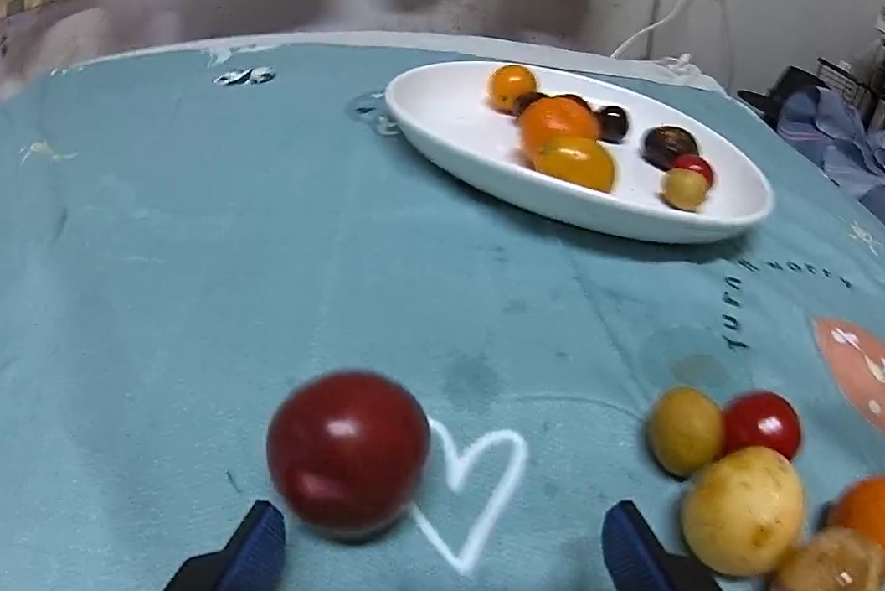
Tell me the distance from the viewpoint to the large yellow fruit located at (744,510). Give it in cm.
~11.6 cm

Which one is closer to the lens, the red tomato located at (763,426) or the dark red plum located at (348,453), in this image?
the dark red plum

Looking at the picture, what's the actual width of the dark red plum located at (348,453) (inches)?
~1.5 in

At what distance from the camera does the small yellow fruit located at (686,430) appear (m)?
~0.145 m

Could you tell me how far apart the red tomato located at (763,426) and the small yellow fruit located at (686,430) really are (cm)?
~3.0 cm

